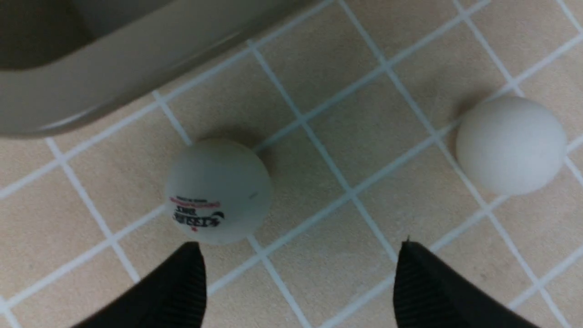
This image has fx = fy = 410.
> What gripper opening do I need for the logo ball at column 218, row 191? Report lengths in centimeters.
3.8
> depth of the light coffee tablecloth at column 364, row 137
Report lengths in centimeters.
18.9
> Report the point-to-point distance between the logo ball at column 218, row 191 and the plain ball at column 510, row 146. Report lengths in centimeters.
11.3
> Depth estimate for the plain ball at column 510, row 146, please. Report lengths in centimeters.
16.1
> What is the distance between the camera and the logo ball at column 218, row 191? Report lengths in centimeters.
13.9
